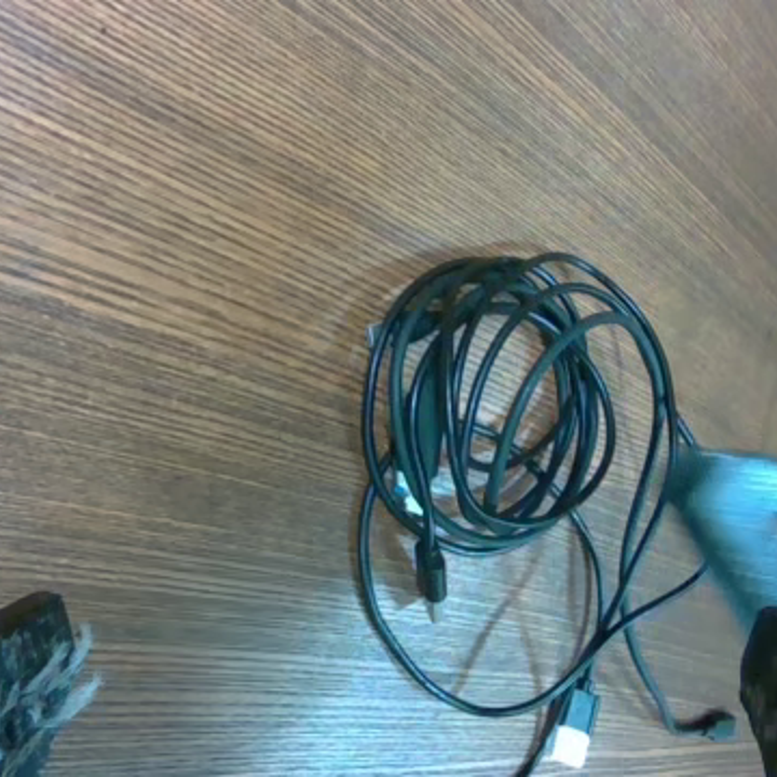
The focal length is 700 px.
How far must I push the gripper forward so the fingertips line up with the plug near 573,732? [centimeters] About 13.0 centimeters.
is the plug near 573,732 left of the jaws No.
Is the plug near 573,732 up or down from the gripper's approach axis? Down.
